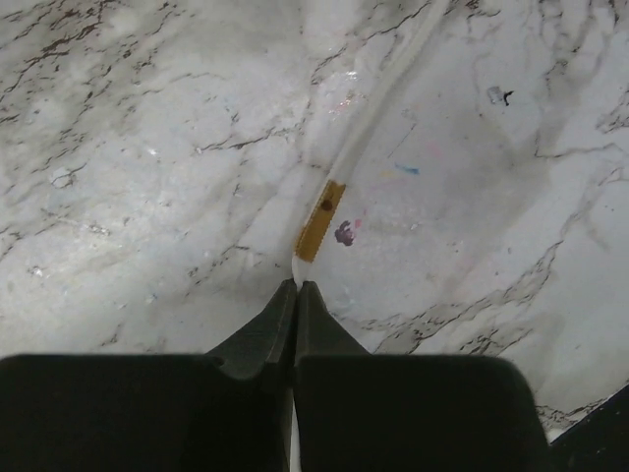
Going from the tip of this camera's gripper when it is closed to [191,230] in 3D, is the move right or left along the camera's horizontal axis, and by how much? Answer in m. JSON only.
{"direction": "left", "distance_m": 0.041}

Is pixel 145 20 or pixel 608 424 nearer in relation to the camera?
pixel 145 20

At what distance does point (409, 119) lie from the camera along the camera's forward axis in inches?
6.01

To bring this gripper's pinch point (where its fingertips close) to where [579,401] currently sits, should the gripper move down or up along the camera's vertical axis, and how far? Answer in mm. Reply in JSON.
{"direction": "down", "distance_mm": 57}

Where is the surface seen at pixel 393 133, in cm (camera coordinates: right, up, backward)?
(3.0, 4.3, -15.2)

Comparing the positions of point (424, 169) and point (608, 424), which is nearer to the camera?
point (424, 169)

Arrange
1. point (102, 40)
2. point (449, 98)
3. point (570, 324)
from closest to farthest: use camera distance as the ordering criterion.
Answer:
point (102, 40) < point (449, 98) < point (570, 324)

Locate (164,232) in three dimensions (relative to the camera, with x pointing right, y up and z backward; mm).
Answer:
(-57, 3, -144)

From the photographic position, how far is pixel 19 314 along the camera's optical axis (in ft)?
0.456

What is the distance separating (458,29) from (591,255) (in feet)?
0.376

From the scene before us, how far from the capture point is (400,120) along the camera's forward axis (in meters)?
0.152

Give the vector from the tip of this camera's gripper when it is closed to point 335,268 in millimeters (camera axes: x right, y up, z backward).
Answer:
(14, 8, -6)

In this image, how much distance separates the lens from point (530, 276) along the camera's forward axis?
0.169m

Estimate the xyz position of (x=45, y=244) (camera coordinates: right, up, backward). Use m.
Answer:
(-0.098, -0.001, -0.138)

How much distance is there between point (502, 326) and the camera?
0.556ft

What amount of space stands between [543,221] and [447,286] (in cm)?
5.2

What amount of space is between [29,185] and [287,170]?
0.300 feet

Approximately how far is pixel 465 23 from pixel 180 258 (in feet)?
0.475

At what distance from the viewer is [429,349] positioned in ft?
0.543

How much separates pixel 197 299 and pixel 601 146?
18.4 cm

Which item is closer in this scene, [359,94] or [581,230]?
[359,94]

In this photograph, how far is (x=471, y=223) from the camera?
16.2 cm

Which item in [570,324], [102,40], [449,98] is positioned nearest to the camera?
[102,40]

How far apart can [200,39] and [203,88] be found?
0.017 meters

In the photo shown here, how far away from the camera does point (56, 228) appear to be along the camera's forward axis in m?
0.138

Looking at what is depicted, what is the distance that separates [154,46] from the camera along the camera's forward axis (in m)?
0.136

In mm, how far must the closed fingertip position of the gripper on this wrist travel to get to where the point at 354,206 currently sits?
39
